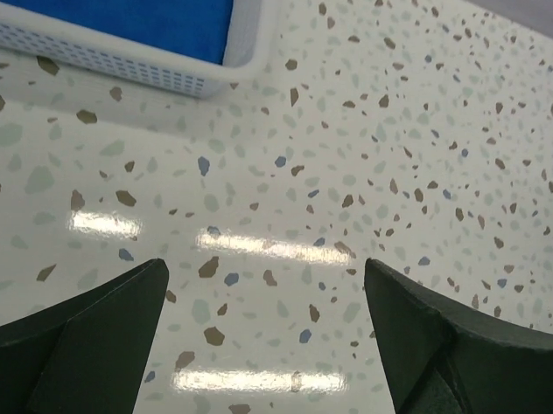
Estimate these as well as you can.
How far does the camera sit from point column 173, row 73 (inches)?
Answer: 12.4 inches
Which of these two is further from the camera: point column 115, row 336, point column 23, row 194?
Answer: point column 23, row 194
Which is nearest the camera out of point column 70, row 327 and point column 192, row 393?
Answer: point column 70, row 327
Is it the case that point column 403, row 263 lies farther from the camera than point column 178, row 216? Answer yes or no.
Answer: yes
I want to know how far point column 115, row 336 is from point column 192, row 393. I need it in inches.
Answer: 10.0 inches
